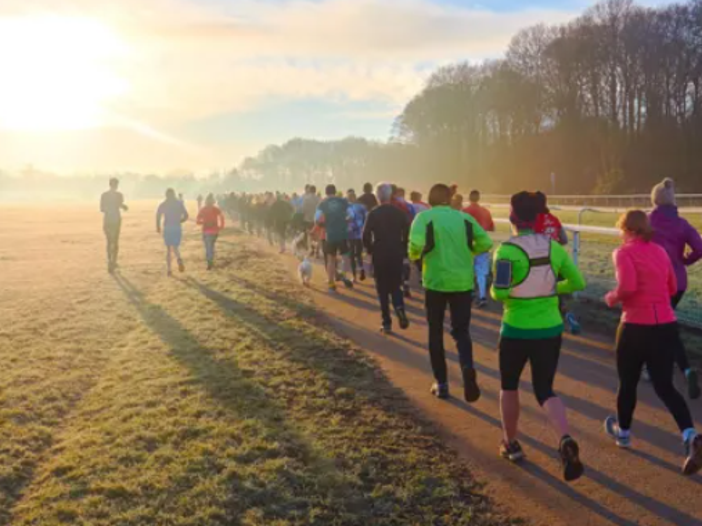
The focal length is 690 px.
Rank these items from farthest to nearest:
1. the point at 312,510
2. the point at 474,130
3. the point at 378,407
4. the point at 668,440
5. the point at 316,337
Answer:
the point at 474,130, the point at 316,337, the point at 378,407, the point at 668,440, the point at 312,510

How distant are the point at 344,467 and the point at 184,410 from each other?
189 centimetres

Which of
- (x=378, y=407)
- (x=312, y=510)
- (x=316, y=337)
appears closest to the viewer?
(x=312, y=510)

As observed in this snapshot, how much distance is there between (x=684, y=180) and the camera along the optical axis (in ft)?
153

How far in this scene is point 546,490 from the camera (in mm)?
3966

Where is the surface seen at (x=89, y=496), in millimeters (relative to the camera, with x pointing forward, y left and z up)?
(4308, 1530, -1381)

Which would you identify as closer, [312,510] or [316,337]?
[312,510]

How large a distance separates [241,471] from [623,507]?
232 centimetres

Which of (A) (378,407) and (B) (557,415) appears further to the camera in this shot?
(A) (378,407)

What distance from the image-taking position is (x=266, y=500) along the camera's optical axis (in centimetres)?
405

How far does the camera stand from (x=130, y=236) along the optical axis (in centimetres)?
3288

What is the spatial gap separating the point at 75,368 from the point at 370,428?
3.87m

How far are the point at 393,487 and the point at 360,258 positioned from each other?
9.10 metres

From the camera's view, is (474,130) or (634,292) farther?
(474,130)

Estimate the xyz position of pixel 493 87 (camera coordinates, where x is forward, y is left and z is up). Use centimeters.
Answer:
(6303, -1330, 1630)

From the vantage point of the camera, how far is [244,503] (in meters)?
4.03

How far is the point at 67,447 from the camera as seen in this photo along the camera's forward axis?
5.19 meters

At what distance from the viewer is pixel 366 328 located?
29.6 feet

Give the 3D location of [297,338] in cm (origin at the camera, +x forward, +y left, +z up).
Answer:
(852, 63, -92)

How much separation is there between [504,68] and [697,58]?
57.4 feet

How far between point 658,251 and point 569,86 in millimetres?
54735

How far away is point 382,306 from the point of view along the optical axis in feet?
28.0

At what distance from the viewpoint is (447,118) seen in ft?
238
